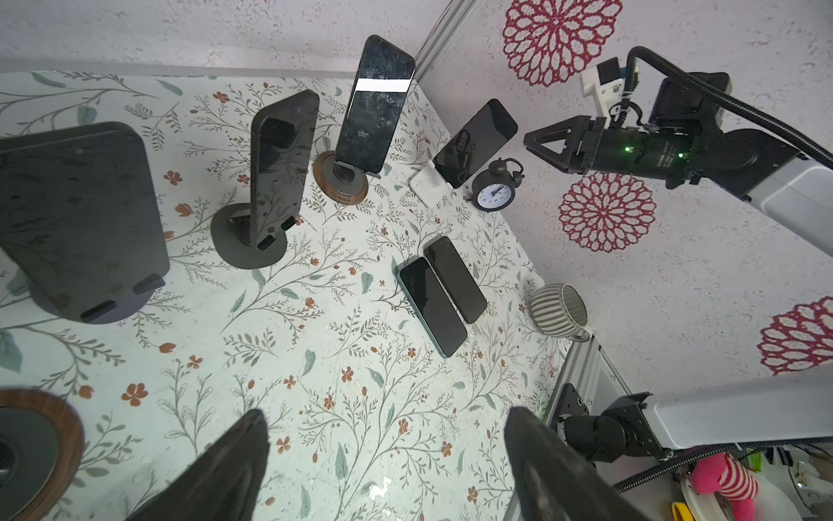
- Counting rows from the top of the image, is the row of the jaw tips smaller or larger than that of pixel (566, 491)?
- smaller
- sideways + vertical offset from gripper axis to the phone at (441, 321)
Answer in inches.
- right 3.2 in / down 8.0 in
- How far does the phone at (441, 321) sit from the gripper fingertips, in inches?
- 14.9 in
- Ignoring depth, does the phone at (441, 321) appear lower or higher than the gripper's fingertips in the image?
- higher
